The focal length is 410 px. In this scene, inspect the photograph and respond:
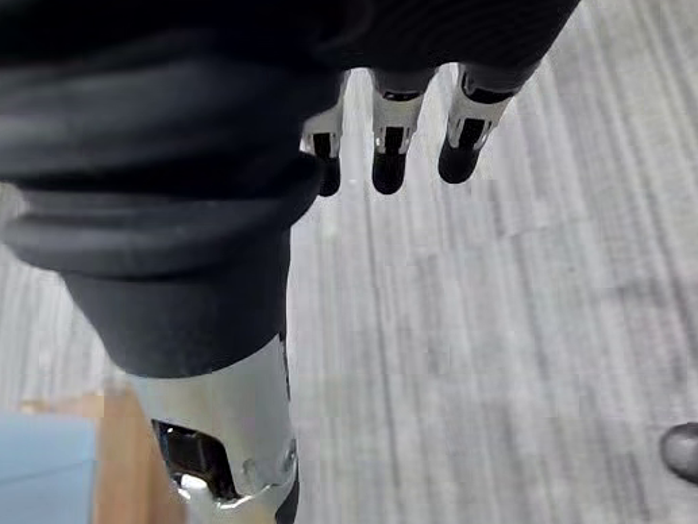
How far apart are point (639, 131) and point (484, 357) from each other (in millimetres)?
359

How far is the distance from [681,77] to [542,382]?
1.413 ft

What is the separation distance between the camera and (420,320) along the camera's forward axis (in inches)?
25.60

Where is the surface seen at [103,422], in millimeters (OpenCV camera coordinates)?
(-447, 292, 722)

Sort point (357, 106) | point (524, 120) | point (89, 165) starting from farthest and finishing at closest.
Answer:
point (357, 106), point (524, 120), point (89, 165)

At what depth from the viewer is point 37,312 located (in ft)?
4.381

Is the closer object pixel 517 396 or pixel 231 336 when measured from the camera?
pixel 231 336

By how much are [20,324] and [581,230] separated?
1.683 metres

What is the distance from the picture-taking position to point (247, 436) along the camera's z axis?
0.247 ft

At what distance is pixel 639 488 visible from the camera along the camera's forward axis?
0.471 m

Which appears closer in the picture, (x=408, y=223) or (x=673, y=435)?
(x=673, y=435)

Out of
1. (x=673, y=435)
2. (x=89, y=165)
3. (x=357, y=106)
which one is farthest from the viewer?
(x=357, y=106)

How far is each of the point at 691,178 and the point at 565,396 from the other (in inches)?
12.09

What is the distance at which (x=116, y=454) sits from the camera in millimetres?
726

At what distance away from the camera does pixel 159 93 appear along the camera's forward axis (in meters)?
0.043

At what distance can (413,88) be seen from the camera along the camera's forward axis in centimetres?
10.8

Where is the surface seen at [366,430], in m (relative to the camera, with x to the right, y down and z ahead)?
(0.029, 0.270, 0.651)

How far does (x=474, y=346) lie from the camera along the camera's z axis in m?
0.599

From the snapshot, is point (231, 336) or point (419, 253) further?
point (419, 253)

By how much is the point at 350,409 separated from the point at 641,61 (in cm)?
65.2

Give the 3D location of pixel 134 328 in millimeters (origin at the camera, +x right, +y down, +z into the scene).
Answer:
(-32, 10, 59)

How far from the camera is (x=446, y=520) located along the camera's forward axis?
560mm

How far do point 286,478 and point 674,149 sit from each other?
2.117ft
